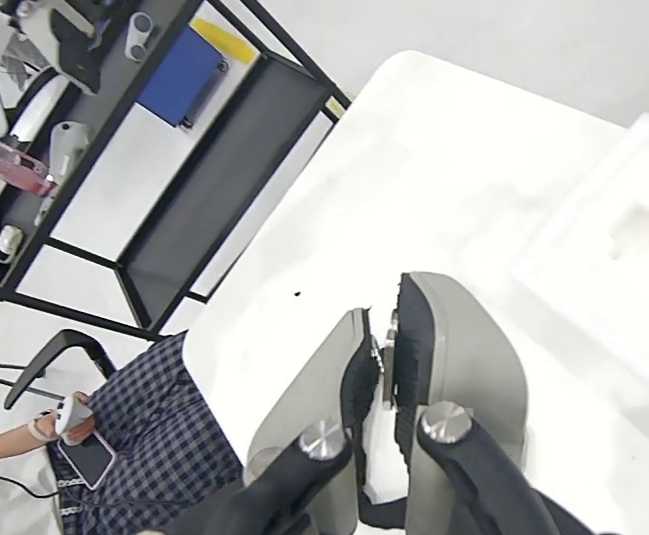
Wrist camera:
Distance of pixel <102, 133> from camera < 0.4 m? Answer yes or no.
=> No.
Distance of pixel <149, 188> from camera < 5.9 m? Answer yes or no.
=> Yes.
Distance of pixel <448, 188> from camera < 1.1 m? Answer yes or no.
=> Yes.
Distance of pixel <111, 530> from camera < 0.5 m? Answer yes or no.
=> No.
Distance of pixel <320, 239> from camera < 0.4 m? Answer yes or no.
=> No.
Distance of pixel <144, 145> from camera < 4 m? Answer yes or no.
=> Yes.
